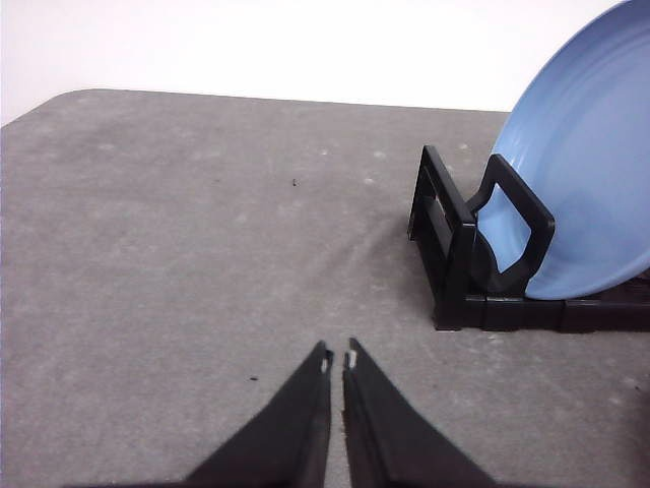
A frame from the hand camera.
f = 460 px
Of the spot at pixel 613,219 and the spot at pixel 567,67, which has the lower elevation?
spot at pixel 613,219

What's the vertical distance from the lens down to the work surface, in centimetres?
20.4

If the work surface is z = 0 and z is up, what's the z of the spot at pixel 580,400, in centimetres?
0.0

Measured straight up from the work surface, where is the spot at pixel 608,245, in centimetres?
6.3

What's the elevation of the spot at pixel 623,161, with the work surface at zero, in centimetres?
10.2

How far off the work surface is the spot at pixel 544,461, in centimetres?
0.0

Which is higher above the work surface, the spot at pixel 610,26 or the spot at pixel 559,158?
spot at pixel 610,26

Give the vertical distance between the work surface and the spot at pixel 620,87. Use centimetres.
13.5

